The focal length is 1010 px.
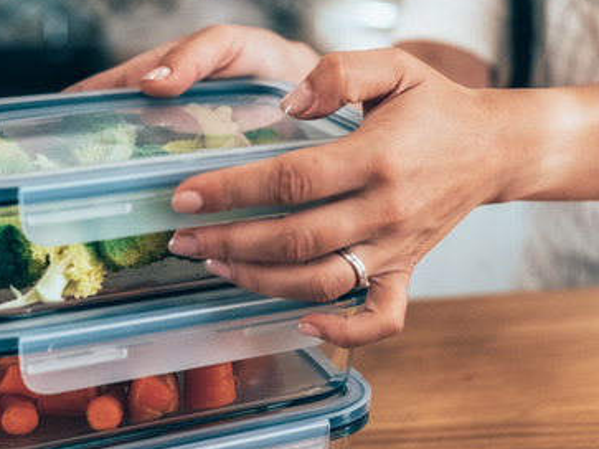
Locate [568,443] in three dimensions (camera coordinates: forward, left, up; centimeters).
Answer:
(80, -22, -18)

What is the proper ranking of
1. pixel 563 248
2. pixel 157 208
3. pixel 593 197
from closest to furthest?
pixel 157 208, pixel 593 197, pixel 563 248

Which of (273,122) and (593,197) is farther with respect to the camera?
(593,197)

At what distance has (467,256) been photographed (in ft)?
7.40

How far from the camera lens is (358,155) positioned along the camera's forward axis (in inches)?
23.4

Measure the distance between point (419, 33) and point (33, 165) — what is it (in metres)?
0.80

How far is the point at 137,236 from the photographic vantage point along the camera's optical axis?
0.59m

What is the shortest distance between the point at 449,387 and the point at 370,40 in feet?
5.75

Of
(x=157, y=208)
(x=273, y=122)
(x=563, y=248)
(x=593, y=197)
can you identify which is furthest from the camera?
(x=563, y=248)

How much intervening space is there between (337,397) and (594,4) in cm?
78

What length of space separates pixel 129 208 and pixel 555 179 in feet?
1.15

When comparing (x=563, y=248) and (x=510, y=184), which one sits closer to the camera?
(x=510, y=184)

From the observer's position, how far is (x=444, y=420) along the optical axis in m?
0.84

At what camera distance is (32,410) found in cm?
60

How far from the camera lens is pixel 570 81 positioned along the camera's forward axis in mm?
1299

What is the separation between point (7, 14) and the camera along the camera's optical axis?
248 cm

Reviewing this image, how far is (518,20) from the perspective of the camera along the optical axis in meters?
1.30

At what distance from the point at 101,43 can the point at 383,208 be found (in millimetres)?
2017

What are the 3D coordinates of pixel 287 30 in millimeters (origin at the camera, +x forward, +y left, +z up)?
(2535, 27, 480)

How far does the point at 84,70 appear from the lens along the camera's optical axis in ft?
7.75

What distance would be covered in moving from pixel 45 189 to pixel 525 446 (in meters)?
0.45

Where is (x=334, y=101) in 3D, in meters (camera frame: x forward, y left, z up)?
(0.63, -0.02, 0.08)
